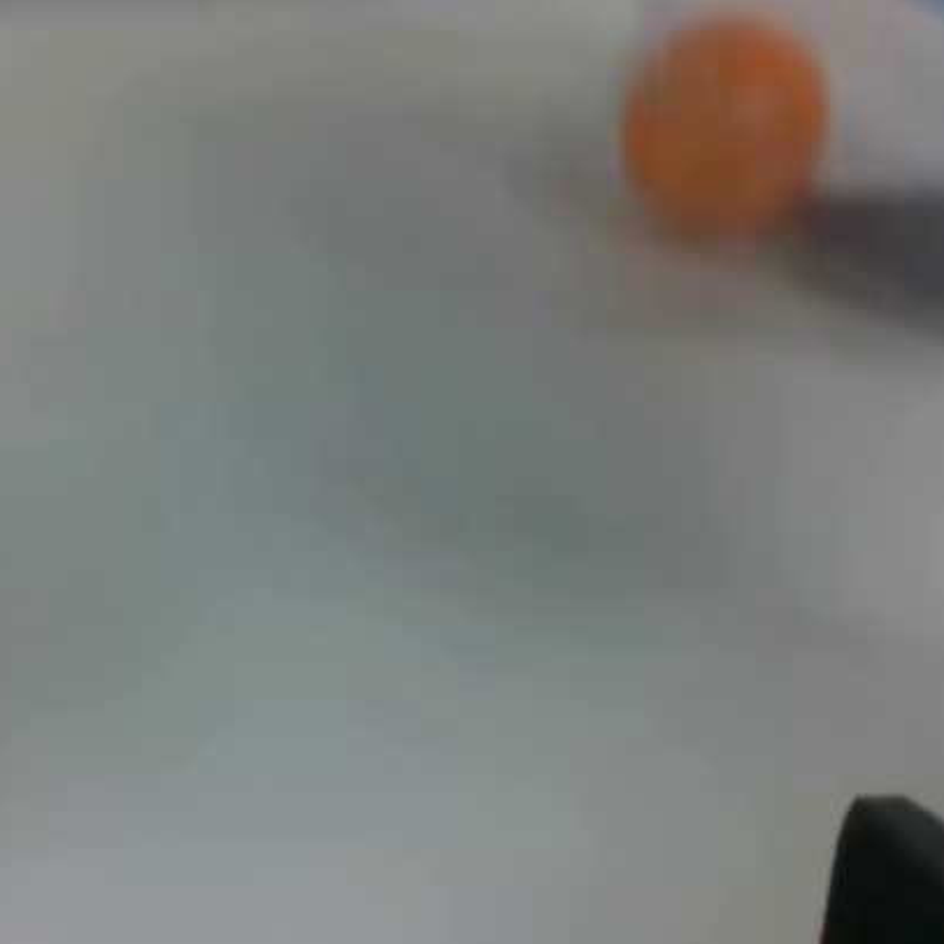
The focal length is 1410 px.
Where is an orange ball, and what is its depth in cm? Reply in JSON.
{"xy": [726, 110], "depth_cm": 53.7}
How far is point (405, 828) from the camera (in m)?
0.411
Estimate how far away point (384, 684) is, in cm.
43.8
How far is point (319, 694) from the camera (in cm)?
43.7
